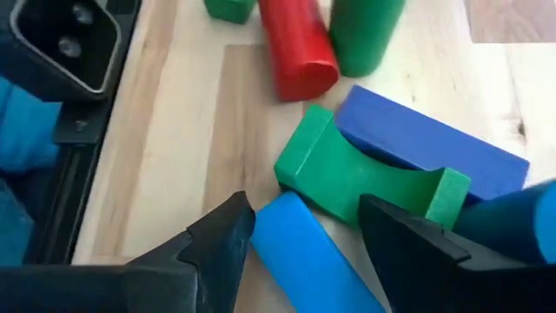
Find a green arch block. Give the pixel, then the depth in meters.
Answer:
(347, 178), 0.109 meters

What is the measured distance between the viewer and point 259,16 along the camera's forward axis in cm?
14.2

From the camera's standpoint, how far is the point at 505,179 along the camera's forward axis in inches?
3.84

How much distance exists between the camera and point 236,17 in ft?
0.452

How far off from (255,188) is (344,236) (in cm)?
4.0

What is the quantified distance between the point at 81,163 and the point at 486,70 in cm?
18.5

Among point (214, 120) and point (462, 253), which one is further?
point (214, 120)

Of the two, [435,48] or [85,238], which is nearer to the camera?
[85,238]

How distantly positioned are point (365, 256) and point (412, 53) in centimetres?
9.4

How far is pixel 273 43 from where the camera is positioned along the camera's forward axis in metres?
0.112

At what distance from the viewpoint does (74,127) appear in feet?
0.409

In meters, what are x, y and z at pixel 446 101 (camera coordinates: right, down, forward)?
(0.072, -0.025, 0.124)

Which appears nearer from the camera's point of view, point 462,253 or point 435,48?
point 462,253

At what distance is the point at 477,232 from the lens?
80 millimetres

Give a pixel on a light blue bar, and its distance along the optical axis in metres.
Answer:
(304, 252), 0.097 metres

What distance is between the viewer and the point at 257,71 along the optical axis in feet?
0.431

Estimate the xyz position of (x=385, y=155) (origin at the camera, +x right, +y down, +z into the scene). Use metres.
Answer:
(0.038, -0.001, 0.106)

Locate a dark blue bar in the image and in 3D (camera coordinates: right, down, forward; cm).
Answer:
(426, 148), at (5.2, -0.3, 10.3)

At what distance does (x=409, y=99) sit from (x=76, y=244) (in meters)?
0.152

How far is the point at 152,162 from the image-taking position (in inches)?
4.72
